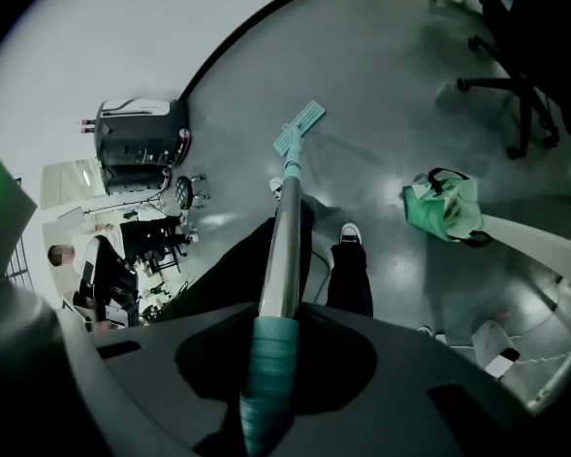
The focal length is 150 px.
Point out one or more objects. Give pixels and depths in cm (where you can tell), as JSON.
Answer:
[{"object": "metal handle", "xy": [285, 230], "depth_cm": 11.9}, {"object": "green bag", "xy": [444, 206]}]

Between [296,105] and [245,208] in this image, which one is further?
[245,208]

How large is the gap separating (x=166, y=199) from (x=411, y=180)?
3.173m

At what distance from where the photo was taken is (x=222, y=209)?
1.279m

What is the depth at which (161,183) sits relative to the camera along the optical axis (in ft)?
6.231

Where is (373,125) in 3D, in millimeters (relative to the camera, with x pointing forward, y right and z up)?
(560, 425, 490)

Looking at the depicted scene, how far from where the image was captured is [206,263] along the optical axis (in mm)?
1729

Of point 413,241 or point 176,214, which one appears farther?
point 176,214

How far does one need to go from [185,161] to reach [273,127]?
137.0 centimetres

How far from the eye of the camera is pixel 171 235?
1.588m

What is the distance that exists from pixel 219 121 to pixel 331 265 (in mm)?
1478

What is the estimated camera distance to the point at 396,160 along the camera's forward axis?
550 mm

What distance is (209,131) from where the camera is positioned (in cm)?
116.5

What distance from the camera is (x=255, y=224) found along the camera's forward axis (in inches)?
43.00

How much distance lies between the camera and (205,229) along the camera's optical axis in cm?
155.0

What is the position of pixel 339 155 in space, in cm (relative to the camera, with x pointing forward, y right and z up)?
(68.4, 28.0, 37.2)

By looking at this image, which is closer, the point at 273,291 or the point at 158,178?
the point at 273,291

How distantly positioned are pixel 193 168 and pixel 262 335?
6.169ft
